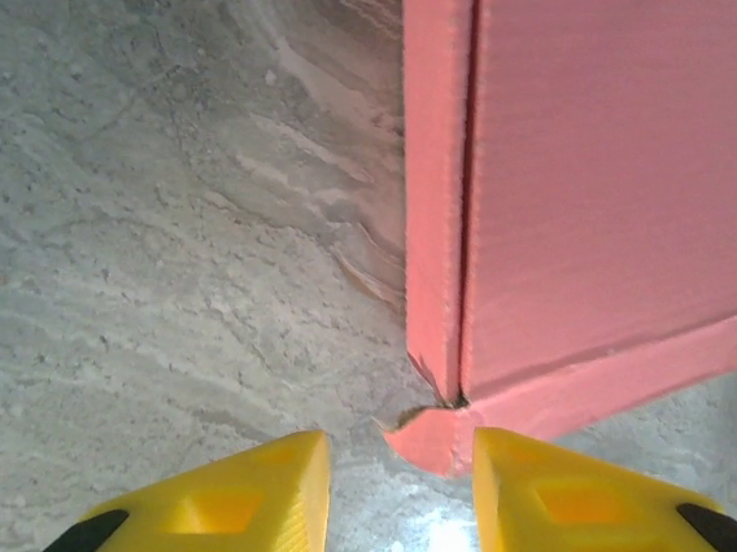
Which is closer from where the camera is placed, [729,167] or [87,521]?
[87,521]

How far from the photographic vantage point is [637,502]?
2.46 inches

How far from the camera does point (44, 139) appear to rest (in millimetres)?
104

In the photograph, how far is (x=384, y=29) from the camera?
116 mm

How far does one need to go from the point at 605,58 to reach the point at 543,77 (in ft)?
0.055

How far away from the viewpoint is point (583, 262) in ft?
0.426

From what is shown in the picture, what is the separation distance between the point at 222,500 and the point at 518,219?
84mm

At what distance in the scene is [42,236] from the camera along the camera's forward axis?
0.367 feet

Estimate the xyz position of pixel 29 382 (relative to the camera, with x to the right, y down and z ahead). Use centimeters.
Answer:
(-8.2, 2.6, 12.6)

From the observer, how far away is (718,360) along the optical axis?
175 mm

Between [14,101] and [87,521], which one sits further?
[14,101]

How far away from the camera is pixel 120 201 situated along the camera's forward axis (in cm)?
11.4

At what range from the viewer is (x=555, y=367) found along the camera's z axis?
142 mm

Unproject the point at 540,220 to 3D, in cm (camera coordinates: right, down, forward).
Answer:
(4.1, -1.3, 11.9)

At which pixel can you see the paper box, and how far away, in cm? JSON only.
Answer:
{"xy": [618, 162], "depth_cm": 12.1}

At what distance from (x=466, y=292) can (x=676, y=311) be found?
0.258ft

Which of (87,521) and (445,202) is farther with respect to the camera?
(445,202)

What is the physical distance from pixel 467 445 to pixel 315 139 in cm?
9.3
